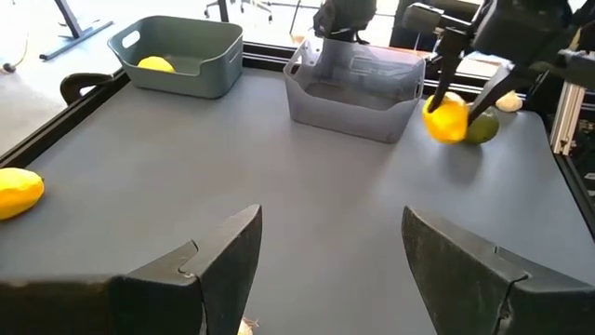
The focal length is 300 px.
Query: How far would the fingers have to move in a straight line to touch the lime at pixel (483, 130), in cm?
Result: 41.1
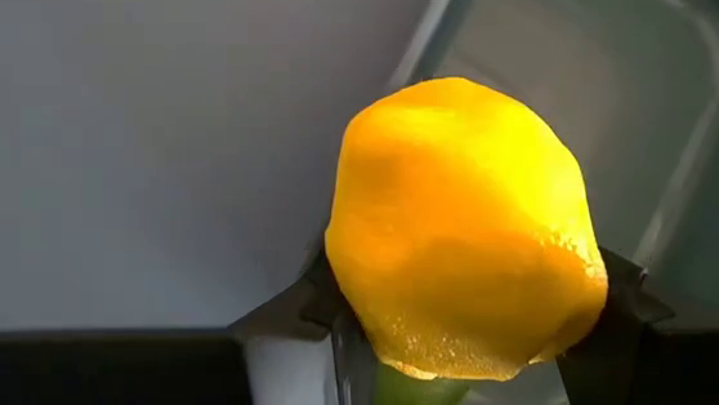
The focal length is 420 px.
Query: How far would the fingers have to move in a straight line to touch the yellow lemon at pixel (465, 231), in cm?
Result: 4.1
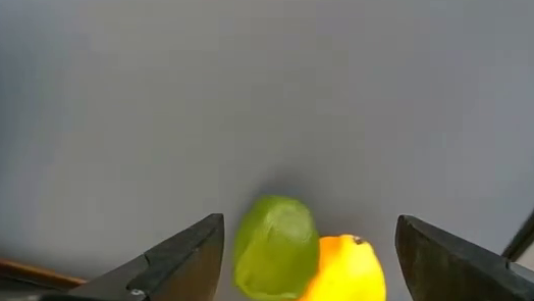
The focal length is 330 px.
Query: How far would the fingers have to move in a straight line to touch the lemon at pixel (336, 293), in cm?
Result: 7.8
